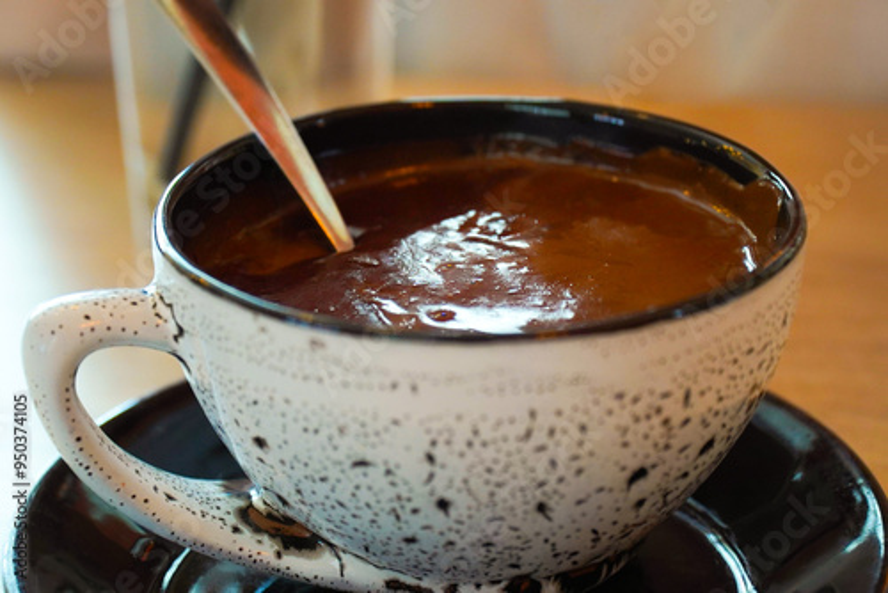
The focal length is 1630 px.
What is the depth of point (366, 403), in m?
0.206
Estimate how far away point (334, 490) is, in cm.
21.7
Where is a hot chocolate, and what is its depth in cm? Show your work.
Pixel: (483, 245)
Edge pixels: (185, 251), (755, 240)
Apparent span = sqrt((755 - 185)**2 + (251 - 240)**2) = 570 px
Physical span ~ 9.2 cm
Distance from the camera = focal length * physical span / apparent span = 1630 * 9.2 / 570 = 26.3 cm
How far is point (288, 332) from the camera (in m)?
0.207
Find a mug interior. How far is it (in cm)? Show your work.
Pixel: (469, 137)
Edge pixels: (171, 185), (789, 185)
Apparent span = 789 - 171 = 618 px
Physical span ~ 10.9 cm
Distance from the camera = focal length * physical span / apparent span = 1630 * 10.9 / 618 = 28.7 cm
